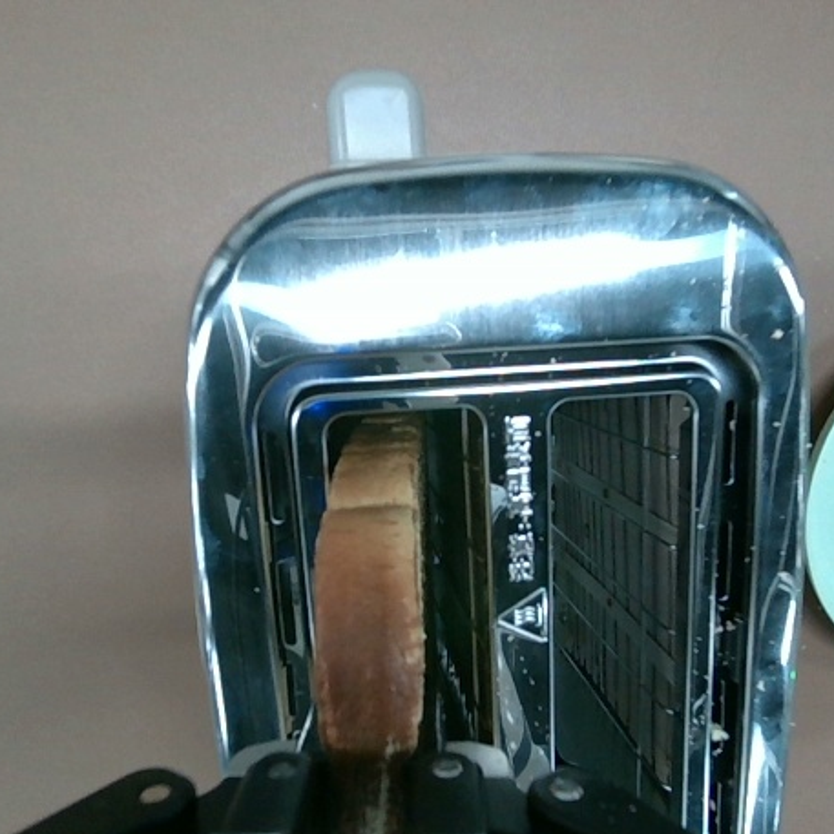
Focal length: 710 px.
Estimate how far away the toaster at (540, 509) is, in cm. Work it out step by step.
Physical span ~ 14.8 cm
Opposite edges: (191, 496), (801, 520)
Apparent span = sqrt((801 - 191)**2 + (520 - 496)**2) = 610 px
Depth = focal length * physical span / apparent span = 710 * 14.8 / 610 = 17.2 cm
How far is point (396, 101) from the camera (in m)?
0.196
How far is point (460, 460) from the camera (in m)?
0.172
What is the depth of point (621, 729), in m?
0.215
